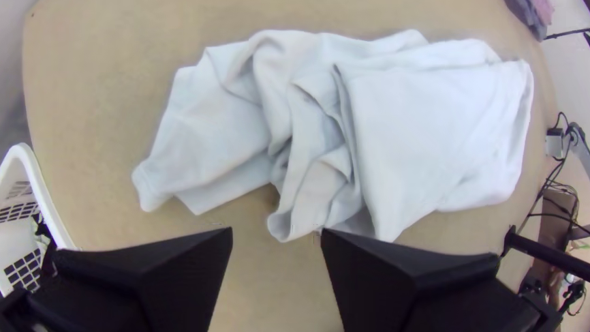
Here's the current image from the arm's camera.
Input: Between the spot at [430, 35] and the spot at [123, 64], which is nearer the lens?
Output: spot at [123, 64]
Input: Between the spot at [411, 17] and the crumpled shirt at pixel [414, 128], which is nearer the lens?
Output: crumpled shirt at pixel [414, 128]
Input: Between the spot at [218, 143] and the spot at [321, 307], which is nearer the lens?
Output: spot at [218, 143]
Input: Between the spot at [236, 289] and the spot at [143, 67], which is nearer the lens?
Output: spot at [143, 67]
Input: dist the crumpled shirt at pixel [414, 128] to the spot at [123, 64] (meters)? Leave out the unit.
Output: 0.266
Input: How much is the distance from the spot at [411, 17] to the spot at [321, 307] (meters)? Leave out the unit.
Output: 0.363
